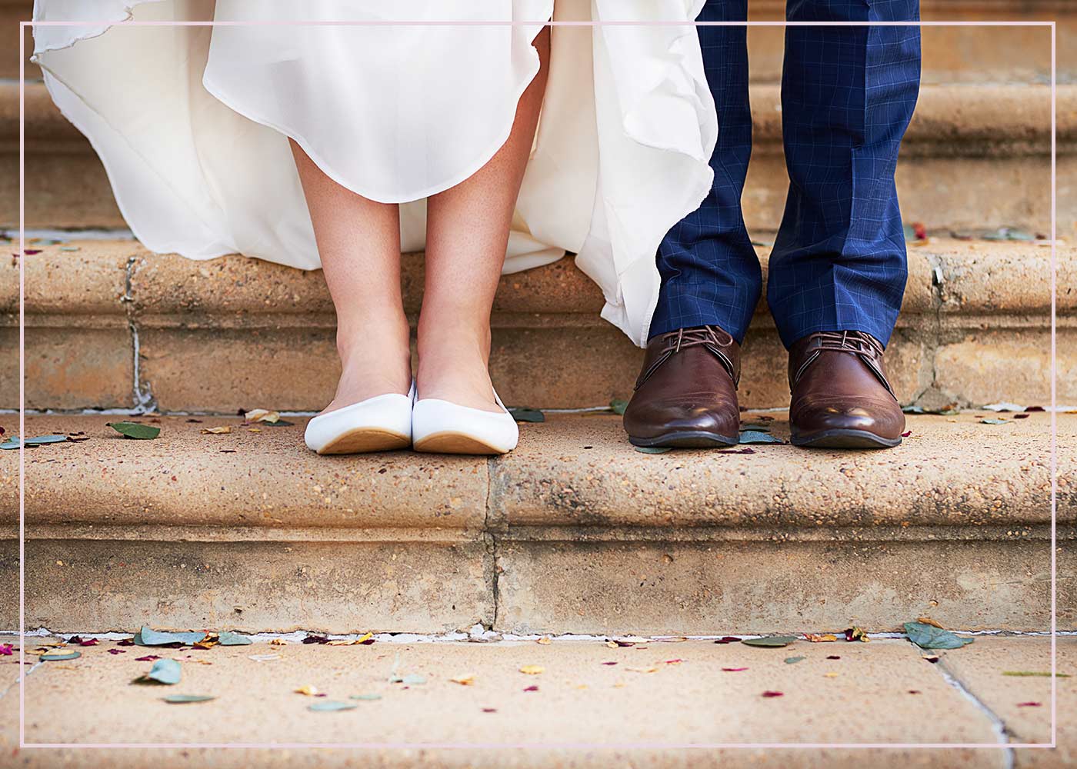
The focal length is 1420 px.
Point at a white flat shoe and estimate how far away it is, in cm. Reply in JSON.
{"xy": [364, 425], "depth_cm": 120.5}
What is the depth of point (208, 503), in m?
1.23
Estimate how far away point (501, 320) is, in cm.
144.6
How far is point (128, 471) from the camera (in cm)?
123.9
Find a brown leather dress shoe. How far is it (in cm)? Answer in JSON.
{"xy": [687, 391], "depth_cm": 128.1}
